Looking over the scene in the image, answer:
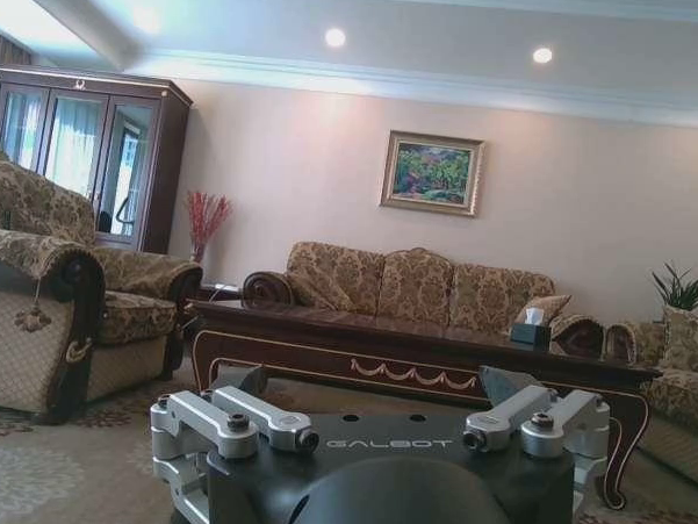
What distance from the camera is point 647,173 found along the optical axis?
364.0cm

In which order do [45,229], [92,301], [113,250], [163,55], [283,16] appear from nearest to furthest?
[92,301] → [45,229] → [113,250] → [283,16] → [163,55]

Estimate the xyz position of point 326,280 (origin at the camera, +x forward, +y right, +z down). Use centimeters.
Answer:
(309.7, -15.1, 12.7)

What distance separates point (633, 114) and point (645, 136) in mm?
204

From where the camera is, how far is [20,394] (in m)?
1.576

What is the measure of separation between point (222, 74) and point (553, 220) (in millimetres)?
3097

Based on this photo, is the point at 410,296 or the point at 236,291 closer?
the point at 236,291

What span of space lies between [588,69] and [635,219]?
123.3cm

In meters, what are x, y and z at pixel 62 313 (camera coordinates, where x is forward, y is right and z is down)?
(1.633, -1.038, 0.185)

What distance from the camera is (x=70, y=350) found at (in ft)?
5.389

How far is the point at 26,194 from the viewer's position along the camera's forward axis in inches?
82.96

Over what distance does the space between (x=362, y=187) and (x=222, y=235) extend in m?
1.277

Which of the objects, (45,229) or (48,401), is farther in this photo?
(45,229)

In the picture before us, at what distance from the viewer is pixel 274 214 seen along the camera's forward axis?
3915 millimetres

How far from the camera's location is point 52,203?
2.278m

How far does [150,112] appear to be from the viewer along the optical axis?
11.892 ft

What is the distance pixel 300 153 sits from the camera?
12.894ft

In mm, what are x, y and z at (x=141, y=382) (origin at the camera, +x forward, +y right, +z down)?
(2315, -1067, 621)

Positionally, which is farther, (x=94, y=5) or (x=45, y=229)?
(x=94, y=5)

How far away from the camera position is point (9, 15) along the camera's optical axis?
11.353ft

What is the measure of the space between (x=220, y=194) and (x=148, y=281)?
177.2cm

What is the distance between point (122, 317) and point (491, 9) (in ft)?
9.224

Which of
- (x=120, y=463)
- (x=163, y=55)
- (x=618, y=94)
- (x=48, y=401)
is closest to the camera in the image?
(x=120, y=463)
